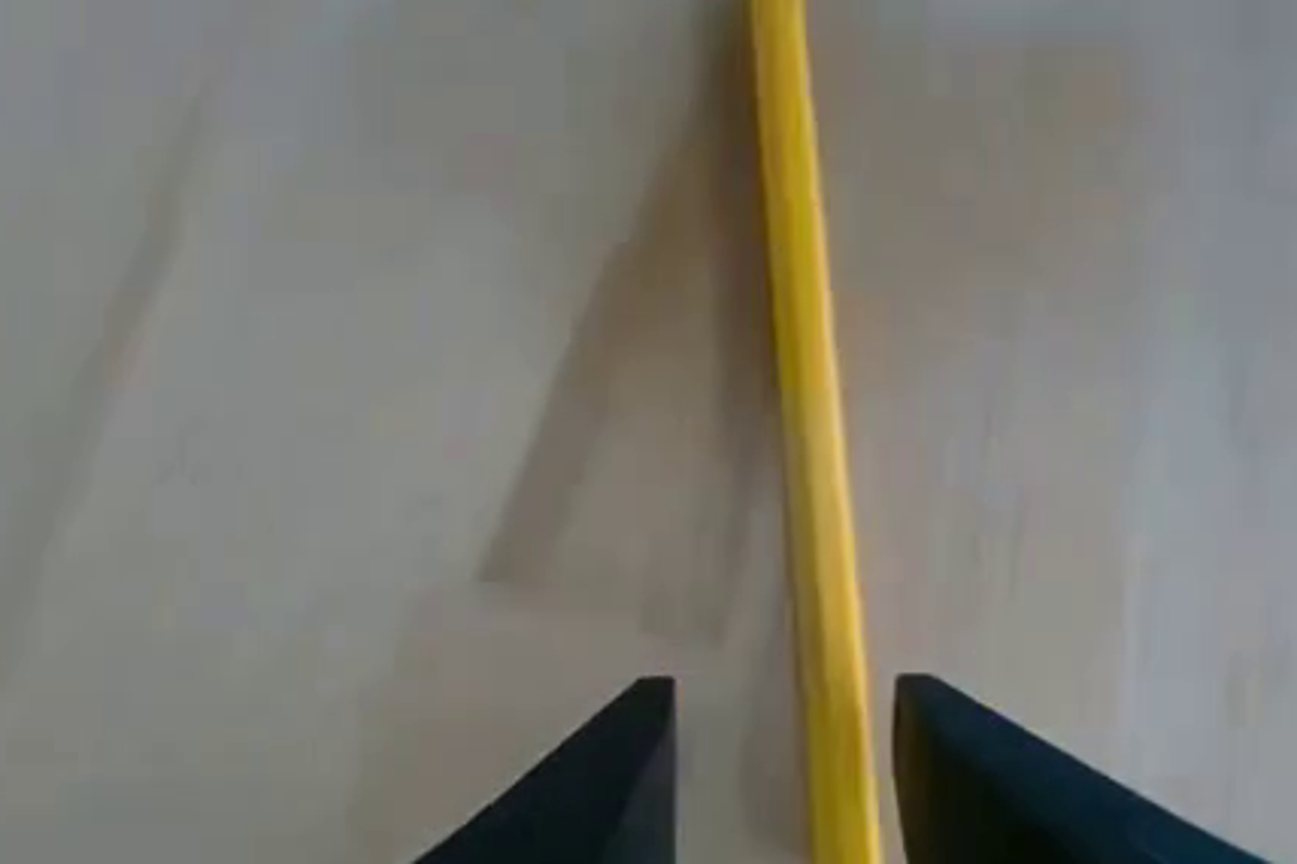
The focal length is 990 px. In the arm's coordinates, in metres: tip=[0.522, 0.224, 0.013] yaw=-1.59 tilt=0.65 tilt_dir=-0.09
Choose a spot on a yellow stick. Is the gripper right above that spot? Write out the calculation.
Yellow stick: pixel (843, 801)
Where the gripper would land: (791, 720)
Error right in the picture ~ 0.005 m
Error up in the picture ~ -0.009 m
Picture right, in the arm's axes = (cos(yaw), sin(yaw)) = (cos(-1.59), sin(-1.59)) = (-0.019, -1.000)
Picture up, in the arm's axes = (-sin(yaw), cos(yaw)) = (1.000, -0.019)
Move = error right * picture right + error up * picture up = 0.005 * (-0.019, -1.000) + (-0.009) * (1.000, -0.019) = (-0.009, -0.005) m
Goal = tip + move = (0.522, 0.224) + (-0.009, -0.005) = (0.513, 0.219) m
Distance to move = sqrt((-0.009)**2 + (-0.005)**2) = 0.010 m
Lined up (within 0.02 m)? 0.010 < 0.02, so yes
